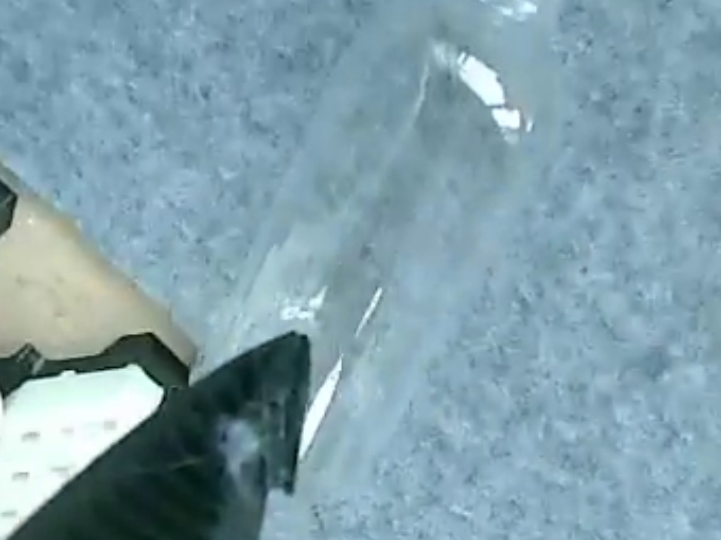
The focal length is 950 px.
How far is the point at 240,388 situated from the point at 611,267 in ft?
0.372

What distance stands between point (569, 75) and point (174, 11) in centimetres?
7.9

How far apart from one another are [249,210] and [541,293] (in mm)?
65

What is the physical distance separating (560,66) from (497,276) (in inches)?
1.85

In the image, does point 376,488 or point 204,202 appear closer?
point 204,202

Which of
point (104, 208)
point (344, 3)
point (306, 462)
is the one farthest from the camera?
point (306, 462)

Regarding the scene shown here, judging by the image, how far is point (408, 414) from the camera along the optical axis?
8.68 inches

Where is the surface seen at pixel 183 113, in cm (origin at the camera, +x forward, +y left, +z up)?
(19.6, 3.6, 3.2)

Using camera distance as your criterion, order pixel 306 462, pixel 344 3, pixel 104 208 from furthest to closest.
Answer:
pixel 306 462
pixel 104 208
pixel 344 3

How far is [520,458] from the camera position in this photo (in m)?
0.223

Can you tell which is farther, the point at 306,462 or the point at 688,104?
the point at 306,462

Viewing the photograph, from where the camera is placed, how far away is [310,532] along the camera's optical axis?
23.6 centimetres

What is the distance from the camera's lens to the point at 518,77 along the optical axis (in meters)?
0.187

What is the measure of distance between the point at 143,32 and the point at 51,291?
6.4cm

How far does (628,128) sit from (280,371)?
10.5 cm

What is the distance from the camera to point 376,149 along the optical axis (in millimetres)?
195

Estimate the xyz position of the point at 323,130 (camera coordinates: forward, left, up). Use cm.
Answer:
(19.5, 0.8, 2.9)

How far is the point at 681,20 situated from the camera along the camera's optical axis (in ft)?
0.590

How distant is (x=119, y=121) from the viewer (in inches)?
7.77

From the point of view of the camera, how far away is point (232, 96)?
0.635ft

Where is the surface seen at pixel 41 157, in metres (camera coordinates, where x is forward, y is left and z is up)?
(0.202, 0.067, 0.024)

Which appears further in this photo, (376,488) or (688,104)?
(376,488)

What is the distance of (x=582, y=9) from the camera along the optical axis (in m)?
0.180
